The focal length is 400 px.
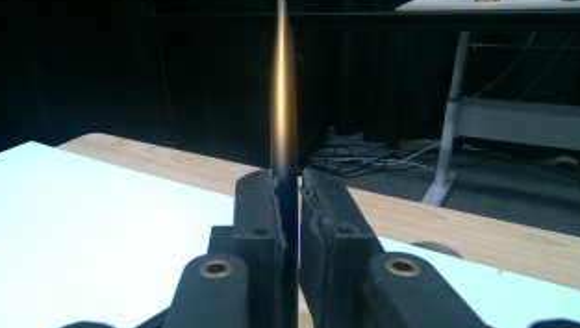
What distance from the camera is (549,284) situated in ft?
0.94

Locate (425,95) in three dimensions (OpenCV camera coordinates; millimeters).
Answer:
(623, -317, 1956)

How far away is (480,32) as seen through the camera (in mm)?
942

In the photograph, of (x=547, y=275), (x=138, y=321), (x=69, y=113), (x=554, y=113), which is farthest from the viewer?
(x=554, y=113)

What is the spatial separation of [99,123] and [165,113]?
0.806ft

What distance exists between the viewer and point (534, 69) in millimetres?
1544

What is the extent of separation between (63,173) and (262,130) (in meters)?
1.14

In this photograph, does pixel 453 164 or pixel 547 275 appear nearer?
pixel 547 275

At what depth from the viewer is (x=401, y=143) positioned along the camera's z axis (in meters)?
2.09

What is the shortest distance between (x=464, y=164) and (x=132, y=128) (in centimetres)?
146.5

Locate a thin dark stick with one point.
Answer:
(284,97)

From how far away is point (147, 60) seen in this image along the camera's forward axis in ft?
4.56

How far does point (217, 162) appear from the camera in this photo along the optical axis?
515mm

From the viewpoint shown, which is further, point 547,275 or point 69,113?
point 69,113

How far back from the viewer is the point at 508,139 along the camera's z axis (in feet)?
5.14

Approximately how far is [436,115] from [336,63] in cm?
53.0

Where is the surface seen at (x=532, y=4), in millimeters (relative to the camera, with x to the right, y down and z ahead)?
(559, -369, 1003)

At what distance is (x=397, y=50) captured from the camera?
1.89 metres
